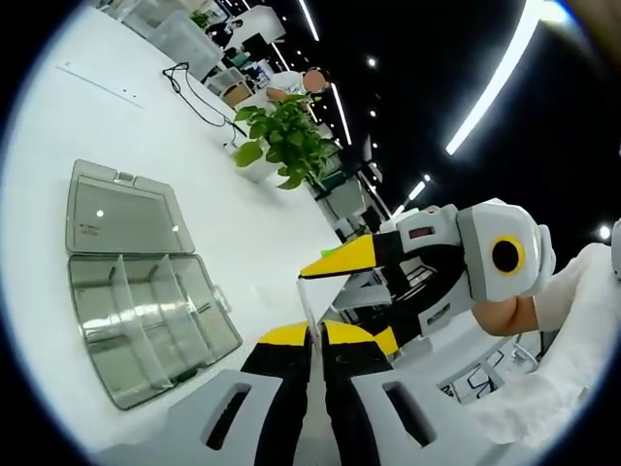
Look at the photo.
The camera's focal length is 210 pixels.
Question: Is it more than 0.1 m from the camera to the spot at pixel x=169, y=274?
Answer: Yes.

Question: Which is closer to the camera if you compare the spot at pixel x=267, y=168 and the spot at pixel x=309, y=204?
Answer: spot at pixel x=267, y=168

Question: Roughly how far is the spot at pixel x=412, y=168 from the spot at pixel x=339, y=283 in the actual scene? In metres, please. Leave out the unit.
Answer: 4.199

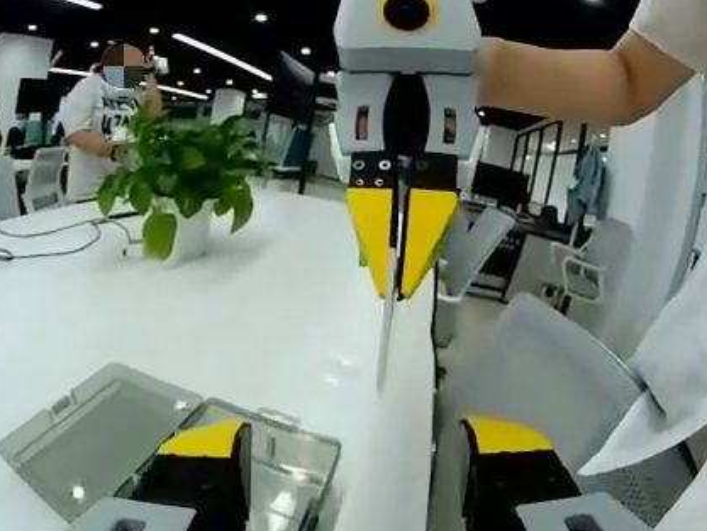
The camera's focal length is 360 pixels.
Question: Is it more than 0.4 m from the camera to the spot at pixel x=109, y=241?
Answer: Yes.

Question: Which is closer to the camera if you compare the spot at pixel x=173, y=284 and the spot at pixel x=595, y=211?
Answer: spot at pixel x=173, y=284

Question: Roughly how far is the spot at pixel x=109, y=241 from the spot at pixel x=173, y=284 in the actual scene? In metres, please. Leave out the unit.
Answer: 0.306

